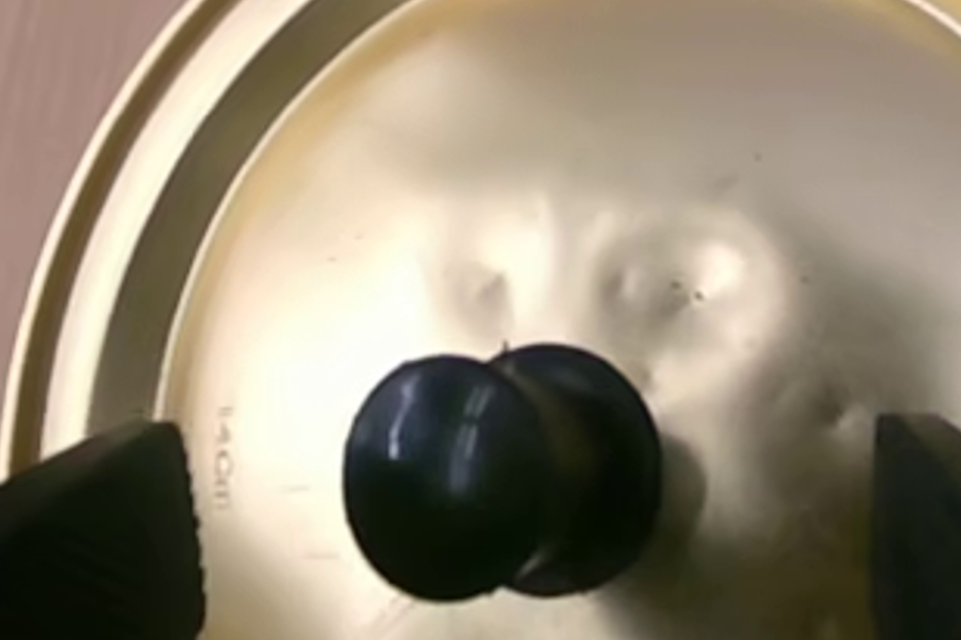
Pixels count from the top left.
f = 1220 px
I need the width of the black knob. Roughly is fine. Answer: 22 mm
